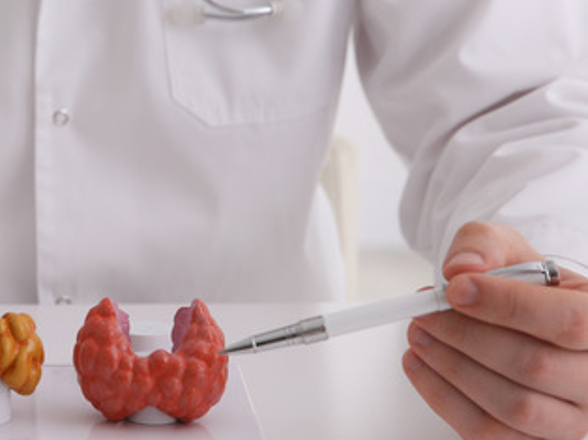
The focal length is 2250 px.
What's the z-distance of the white pen from the camera? [cm]
Answer:
93.1
Whats the length of the white pen
[cm]
Answer:
14.2
